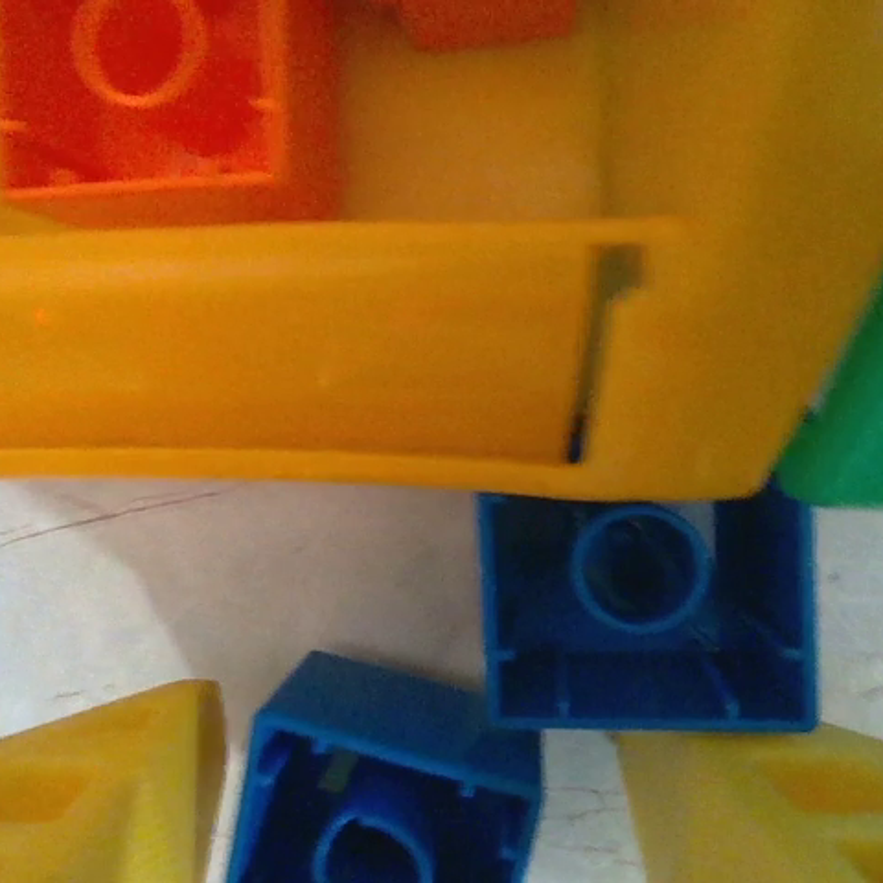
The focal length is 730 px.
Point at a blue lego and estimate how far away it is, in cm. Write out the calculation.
Position in the image: (383, 777)
Edge pixels: (248, 762), (538, 812)
Size in pixels = √((538 − 248)² + (812 − 762)²) = 294 px
True size ≈ 3.1 cm
Depth = focal length × true size / size in pixels = 730 × 3.1 / 294 = 7.7 cm
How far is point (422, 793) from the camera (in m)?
0.08
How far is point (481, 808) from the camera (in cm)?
8.0
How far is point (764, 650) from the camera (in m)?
0.07
